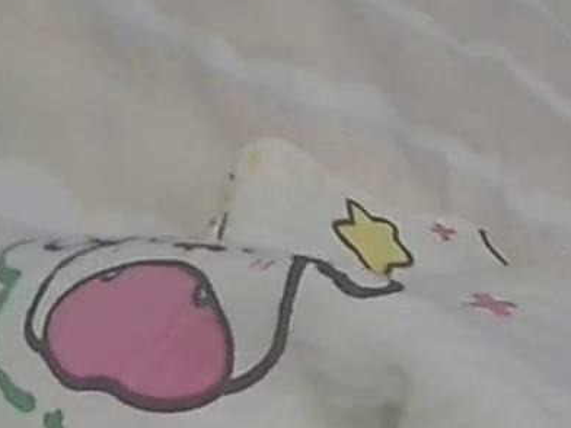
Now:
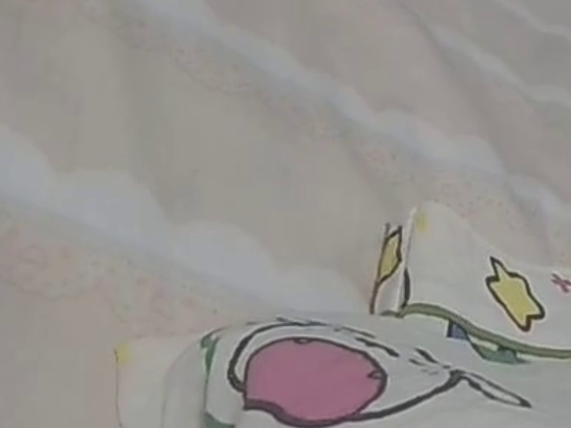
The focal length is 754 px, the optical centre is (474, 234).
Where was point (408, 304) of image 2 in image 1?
[220, 244]
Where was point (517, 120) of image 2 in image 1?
[436, 73]
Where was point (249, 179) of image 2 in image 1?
[67, 121]
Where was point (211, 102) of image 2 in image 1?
[40, 47]
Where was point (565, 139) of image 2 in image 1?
[500, 94]
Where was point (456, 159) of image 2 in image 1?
[340, 107]
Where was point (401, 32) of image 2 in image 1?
out of view
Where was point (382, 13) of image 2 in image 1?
out of view
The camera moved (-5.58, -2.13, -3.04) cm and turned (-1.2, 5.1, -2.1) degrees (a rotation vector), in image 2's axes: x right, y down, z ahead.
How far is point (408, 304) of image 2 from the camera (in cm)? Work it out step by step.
Match in image 1: (220, 244)
Lens distortion: too large to triangulate
Depth ≈ 19.1 cm
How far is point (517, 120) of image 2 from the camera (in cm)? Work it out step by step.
Match in image 1: (436, 73)
Lens distortion: small
Without the rotation = (436, 73) rotated by (1.2, -5.1, 2.1) degrees = (374, 52)
Disparity in x = 374 - 517 = -143 px
Pixels from centre = 374 - 474 = -100 px
Depth = (focal length * move right - pixels from centre * move ahead) / disparity = (754 * (-5.58) - (-100) * (-3.04)) / (-143) = (-4207.32 - 304) / (-143) = -4511.32 / (-143) = 31.5 cm
